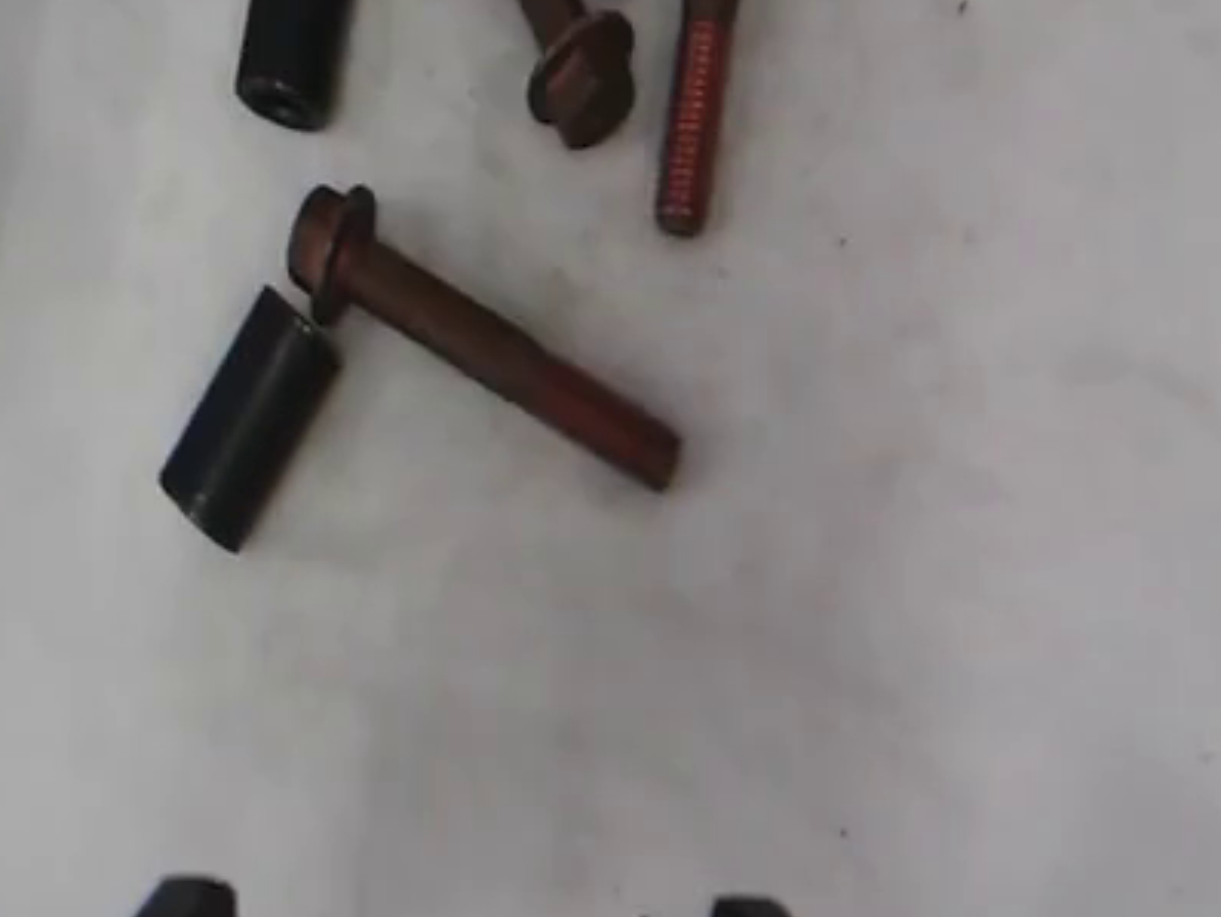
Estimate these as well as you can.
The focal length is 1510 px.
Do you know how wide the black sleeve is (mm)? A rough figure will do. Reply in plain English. I'd estimate 17 millimeters.
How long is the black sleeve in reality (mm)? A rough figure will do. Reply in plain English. Maybe 35 millimeters.
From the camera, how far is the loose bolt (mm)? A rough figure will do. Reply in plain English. That's 217 millimeters.
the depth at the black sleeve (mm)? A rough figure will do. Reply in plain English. Estimated at 227 millimeters.
